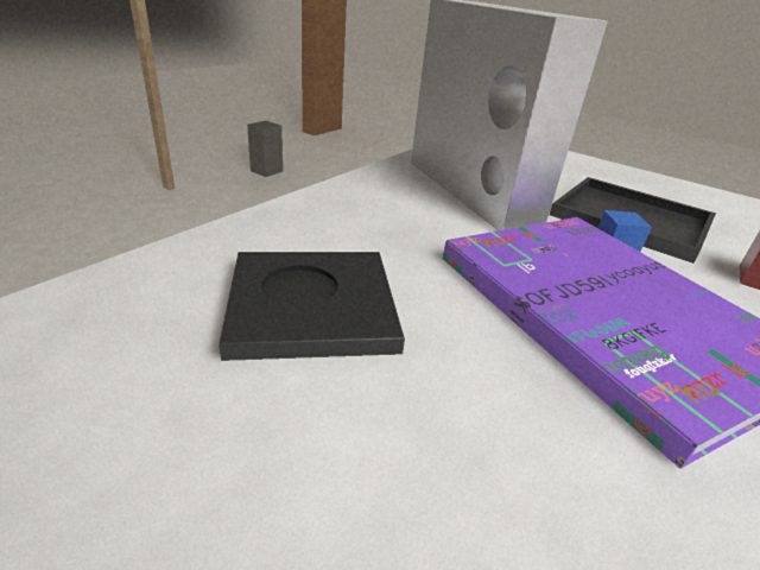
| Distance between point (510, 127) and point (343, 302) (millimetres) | 194 |
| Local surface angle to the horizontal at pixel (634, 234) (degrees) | 90 |
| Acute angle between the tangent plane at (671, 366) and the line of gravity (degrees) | 90 |
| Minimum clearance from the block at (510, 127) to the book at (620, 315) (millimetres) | 15 |
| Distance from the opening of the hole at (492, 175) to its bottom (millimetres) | 6 |
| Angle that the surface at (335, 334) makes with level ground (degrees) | 2 |
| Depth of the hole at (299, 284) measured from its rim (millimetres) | 3 |
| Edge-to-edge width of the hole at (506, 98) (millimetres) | 41 |
